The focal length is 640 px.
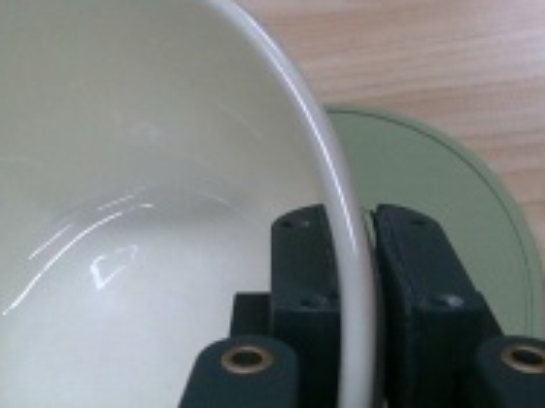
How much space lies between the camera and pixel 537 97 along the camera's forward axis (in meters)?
0.211

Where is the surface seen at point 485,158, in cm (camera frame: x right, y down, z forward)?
(7.0, -1.5, 20.5)

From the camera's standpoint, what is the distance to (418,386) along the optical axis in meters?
0.070

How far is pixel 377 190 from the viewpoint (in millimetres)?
208

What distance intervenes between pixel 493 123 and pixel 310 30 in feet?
0.305

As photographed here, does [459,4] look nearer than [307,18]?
Yes

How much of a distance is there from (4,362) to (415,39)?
7.12 inches

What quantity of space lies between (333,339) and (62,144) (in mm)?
108

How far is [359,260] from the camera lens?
0.074 meters

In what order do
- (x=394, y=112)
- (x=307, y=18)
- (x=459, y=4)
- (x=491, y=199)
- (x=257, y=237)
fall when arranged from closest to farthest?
(x=257, y=237) → (x=491, y=199) → (x=394, y=112) → (x=459, y=4) → (x=307, y=18)

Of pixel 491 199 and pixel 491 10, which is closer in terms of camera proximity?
pixel 491 199

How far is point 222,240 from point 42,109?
5.1cm

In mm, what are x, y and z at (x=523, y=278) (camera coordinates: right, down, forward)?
(71, 21, 175)

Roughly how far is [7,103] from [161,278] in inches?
2.12

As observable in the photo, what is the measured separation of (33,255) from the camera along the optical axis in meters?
0.167

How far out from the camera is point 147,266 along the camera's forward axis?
0.161 m

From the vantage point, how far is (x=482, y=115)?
8.44 inches

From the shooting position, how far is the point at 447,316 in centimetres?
6.8

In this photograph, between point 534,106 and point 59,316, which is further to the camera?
point 534,106

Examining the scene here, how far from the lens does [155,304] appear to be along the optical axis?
0.508ft

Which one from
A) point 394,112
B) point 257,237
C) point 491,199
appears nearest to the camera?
point 257,237

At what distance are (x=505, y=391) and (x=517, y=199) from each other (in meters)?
0.143

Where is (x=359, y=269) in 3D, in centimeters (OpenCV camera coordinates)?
(1.0, 0.8, 7.4)
